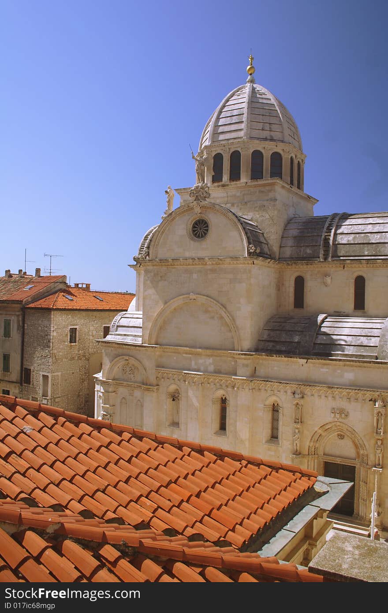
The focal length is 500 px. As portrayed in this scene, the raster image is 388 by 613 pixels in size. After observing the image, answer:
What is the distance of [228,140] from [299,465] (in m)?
15.0

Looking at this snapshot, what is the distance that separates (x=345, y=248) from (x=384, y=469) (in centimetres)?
858

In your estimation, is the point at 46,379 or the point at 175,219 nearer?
the point at 175,219

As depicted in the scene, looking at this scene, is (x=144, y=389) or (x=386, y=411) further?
(x=144, y=389)

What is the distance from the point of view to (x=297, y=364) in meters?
18.0

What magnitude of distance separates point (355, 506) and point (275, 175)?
1482 cm

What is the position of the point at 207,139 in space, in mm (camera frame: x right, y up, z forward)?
(652, 8387, 25031)

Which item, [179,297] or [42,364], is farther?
[42,364]

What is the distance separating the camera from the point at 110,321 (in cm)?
3638

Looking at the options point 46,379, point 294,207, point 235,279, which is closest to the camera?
point 235,279

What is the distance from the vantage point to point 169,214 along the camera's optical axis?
21438 millimetres

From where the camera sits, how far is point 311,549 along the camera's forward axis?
26.6 feet

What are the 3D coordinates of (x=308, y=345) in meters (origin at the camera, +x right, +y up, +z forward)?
(4.19, -1.41, 18.23)

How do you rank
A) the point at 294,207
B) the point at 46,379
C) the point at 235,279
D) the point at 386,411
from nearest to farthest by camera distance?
the point at 386,411 < the point at 235,279 < the point at 294,207 < the point at 46,379

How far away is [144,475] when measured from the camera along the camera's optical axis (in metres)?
7.53

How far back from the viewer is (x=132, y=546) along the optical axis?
5.15 meters

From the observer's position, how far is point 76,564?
4797mm

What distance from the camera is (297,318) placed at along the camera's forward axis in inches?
787

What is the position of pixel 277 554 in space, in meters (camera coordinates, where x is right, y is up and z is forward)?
(1.11, -3.27, 6.59)

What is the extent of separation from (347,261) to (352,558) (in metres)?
16.0

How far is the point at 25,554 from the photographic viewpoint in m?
4.74

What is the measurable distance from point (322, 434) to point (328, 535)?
3920 mm

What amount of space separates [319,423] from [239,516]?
11.1 metres
